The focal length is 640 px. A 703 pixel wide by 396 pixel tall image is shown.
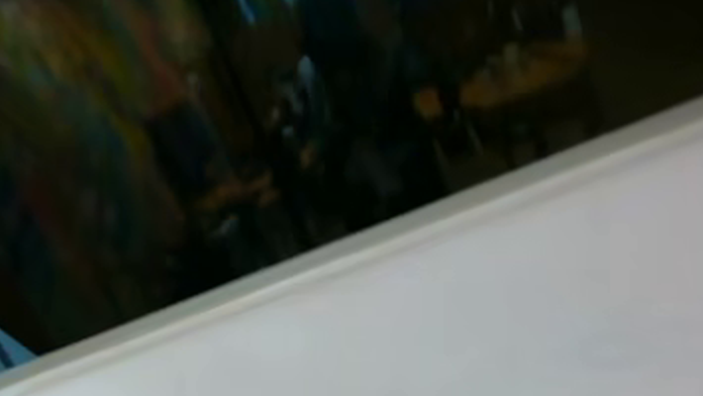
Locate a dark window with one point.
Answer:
[252,119]

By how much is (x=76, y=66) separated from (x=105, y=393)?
423 mm

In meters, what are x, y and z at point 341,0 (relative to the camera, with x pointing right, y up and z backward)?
(-0.014, 0.230, -0.782)

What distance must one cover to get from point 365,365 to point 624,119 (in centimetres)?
43.4

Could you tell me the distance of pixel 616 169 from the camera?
2.485 ft

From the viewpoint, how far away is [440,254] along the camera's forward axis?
77.5 cm

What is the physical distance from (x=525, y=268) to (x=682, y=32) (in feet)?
1.049

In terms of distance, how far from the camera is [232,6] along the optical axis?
0.773 meters

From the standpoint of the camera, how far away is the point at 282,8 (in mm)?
779

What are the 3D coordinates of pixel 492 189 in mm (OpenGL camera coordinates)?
(163, 9, -779)

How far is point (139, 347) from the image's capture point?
2.615 feet

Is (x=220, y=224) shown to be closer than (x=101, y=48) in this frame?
No

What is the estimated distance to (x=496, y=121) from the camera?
0.819m

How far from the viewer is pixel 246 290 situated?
0.799 metres

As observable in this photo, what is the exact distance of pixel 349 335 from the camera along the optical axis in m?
0.798

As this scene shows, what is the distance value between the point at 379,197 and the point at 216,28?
0.287 meters
